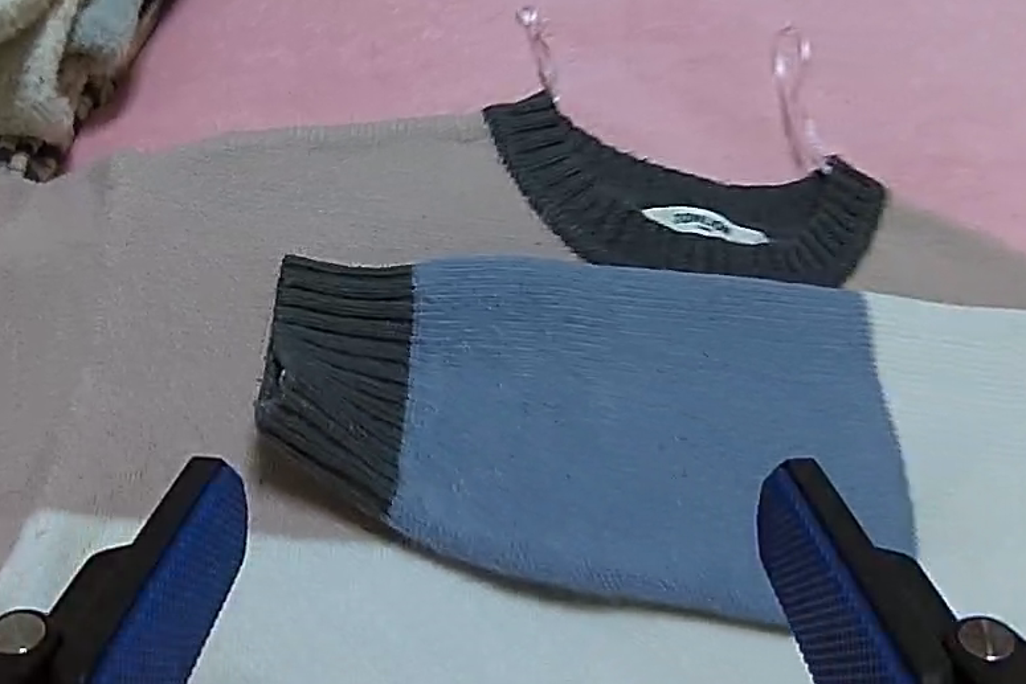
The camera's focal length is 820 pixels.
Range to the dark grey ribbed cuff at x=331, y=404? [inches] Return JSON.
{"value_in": 9.3}
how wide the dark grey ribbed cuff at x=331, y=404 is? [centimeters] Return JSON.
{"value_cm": 4.5}
